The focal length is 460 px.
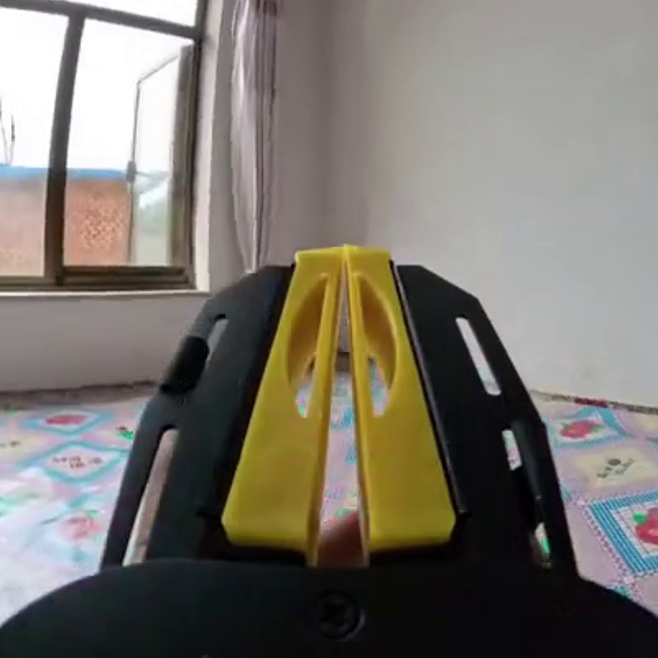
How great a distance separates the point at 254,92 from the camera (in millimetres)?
1942

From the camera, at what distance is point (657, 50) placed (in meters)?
1.061

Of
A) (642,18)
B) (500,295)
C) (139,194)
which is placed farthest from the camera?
(139,194)

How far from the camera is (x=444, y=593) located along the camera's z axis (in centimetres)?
5.4

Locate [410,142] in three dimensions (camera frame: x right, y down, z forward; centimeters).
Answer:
(35.5, -80.8, 189.0)

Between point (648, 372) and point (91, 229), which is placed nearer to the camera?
point (648, 372)

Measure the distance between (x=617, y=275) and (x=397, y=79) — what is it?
130.1cm

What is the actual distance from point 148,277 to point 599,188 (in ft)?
6.419

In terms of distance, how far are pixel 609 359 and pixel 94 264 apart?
2.237 m

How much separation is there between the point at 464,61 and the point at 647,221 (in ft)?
3.203

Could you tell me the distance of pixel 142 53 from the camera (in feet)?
6.672

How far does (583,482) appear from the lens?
1.002 meters

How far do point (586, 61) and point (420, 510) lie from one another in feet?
5.678

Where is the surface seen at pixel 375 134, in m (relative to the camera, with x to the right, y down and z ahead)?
(0.218, -0.909, 2.039)

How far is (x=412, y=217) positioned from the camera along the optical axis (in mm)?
1936

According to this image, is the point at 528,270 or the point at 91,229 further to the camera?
the point at 91,229

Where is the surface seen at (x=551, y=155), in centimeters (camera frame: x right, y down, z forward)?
(77.9, -58.8, 142.2)

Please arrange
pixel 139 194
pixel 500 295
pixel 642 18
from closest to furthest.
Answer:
1. pixel 642 18
2. pixel 500 295
3. pixel 139 194

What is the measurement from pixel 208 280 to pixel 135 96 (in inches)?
41.13

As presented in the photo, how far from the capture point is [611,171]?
127.0 centimetres

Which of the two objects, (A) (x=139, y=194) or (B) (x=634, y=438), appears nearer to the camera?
(B) (x=634, y=438)

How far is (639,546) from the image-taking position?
0.727m

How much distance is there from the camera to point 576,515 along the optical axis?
2.853 feet
